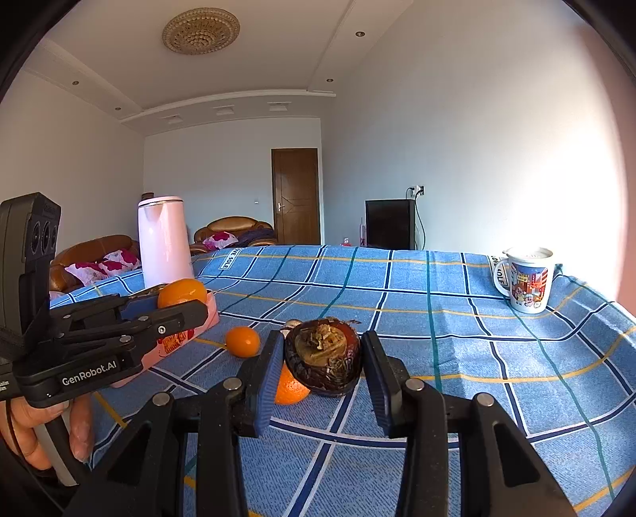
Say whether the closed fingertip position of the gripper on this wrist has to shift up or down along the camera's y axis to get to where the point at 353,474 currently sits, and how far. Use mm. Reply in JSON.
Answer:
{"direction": "down", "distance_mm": 88}

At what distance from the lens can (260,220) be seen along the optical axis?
4.332m

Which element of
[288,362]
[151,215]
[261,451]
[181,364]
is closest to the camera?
[288,362]

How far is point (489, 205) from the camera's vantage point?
3.484 ft

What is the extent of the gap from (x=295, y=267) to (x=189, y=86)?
12.113 feet

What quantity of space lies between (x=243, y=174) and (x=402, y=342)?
450.2 cm

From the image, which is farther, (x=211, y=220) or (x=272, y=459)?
(x=211, y=220)

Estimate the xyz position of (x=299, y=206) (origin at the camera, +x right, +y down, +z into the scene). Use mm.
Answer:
(-418, -1270, 4507)

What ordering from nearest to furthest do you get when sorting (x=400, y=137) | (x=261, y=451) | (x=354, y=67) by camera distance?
(x=261, y=451), (x=400, y=137), (x=354, y=67)

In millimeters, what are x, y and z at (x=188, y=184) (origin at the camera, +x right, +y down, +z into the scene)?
(-2444, -1650, 3800)

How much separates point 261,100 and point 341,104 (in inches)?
51.39

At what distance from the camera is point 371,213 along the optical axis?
217.0cm

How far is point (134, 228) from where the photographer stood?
10.788 ft

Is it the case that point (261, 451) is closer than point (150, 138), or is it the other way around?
point (261, 451)

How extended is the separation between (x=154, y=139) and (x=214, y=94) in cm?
170.9

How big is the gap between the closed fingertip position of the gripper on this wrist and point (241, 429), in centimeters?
7.4

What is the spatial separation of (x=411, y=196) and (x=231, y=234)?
2.808 meters

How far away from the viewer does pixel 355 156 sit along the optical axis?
281.6cm

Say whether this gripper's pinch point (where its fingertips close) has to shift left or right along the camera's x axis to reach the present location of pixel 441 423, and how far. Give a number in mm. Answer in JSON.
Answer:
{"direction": "right", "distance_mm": 34}

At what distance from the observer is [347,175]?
317.8 centimetres

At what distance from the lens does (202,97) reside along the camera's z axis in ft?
8.958

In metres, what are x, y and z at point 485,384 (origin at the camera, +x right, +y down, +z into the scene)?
(0.151, 0.102, 0.171)

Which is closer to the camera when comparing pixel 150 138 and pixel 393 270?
pixel 393 270

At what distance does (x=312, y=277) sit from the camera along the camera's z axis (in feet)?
1.604

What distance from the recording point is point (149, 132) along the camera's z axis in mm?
3202

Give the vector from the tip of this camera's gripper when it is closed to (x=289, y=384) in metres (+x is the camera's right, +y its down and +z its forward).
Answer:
(-0.025, 0.049, 0.047)

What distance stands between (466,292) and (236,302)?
0.411 meters
